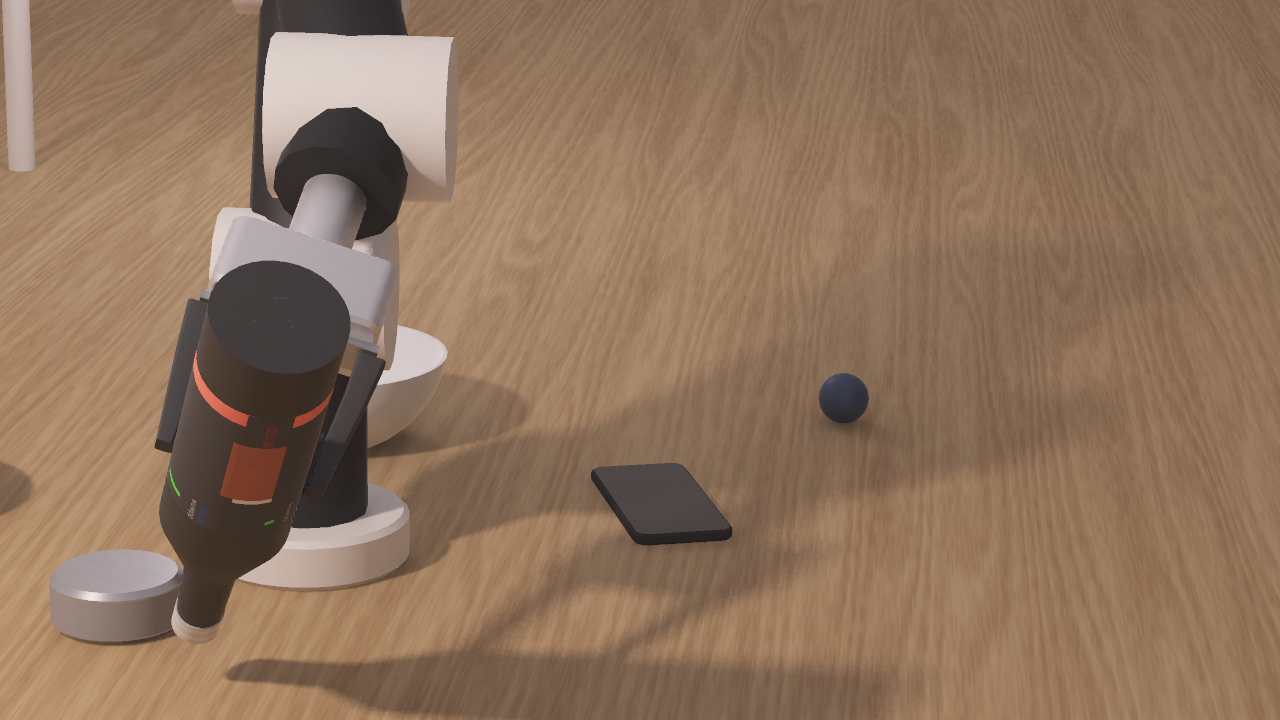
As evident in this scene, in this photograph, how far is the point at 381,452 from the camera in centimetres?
214.7

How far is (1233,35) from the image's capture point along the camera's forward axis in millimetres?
3962

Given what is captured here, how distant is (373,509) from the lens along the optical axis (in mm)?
1925

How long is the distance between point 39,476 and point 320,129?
18.77 inches

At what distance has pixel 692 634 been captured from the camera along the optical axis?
181.8cm

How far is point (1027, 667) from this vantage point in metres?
1.781

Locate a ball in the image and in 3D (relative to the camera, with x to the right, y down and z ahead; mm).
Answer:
(843, 398), at (160, 30, 2222)

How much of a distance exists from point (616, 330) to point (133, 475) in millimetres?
542

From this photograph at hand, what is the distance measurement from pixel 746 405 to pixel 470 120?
109.6 centimetres

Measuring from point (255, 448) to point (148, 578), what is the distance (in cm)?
31.2

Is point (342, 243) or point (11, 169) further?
point (11, 169)

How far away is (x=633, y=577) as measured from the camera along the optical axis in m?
1.912

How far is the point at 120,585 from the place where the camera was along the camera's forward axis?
1779mm

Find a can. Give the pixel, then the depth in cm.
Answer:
(114,596), 176.6 cm

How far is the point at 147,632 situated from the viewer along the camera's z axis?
1.778 metres

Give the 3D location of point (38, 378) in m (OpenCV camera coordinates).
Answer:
(-0.490, 0.015, 2.301)

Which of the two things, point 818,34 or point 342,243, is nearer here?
point 342,243

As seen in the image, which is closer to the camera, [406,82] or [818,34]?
[406,82]

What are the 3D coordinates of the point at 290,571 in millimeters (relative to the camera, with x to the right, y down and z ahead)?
(-231, 140, 1864)
